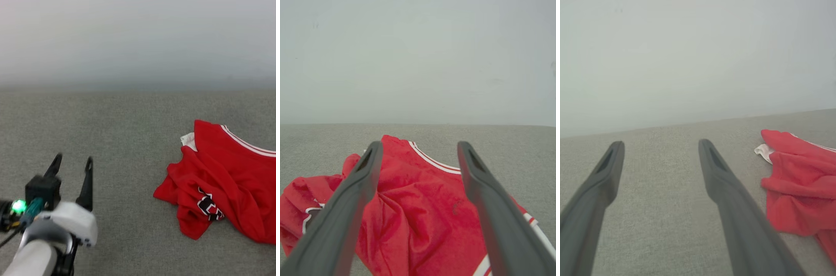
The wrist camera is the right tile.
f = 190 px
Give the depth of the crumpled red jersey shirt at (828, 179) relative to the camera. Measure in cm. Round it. 22
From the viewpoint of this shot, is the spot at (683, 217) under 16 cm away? No.
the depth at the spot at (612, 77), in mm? 502
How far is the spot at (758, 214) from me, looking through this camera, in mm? 67
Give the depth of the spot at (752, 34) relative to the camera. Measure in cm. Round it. 55
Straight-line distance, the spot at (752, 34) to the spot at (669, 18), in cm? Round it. 24
